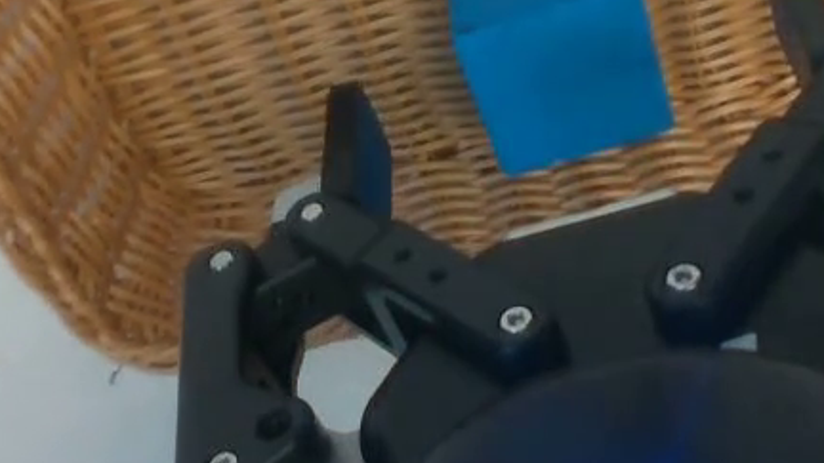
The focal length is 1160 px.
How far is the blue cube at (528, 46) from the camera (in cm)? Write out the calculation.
Real size ≈ 4.9 cm
Endpoints: (462, 66), (647, 13)
Apparent size = √((647 - 462)² + (66 - 13)²) = 192 px
Distance from the camera = focal length · real size / apparent size = 1160 · 4.9 / 192 = 29.6 cm
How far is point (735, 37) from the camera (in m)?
0.362
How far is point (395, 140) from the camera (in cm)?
37.9
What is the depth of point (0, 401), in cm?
46.7
